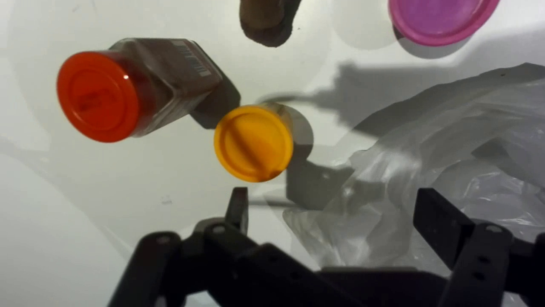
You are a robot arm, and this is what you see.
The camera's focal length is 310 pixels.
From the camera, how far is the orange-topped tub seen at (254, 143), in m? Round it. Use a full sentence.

The orange-topped tub seen at (254, 143) sits 0.20 m from the camera.

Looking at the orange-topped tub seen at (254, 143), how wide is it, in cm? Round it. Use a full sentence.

The physical width of the orange-topped tub seen at (254, 143) comes out to 5 cm.

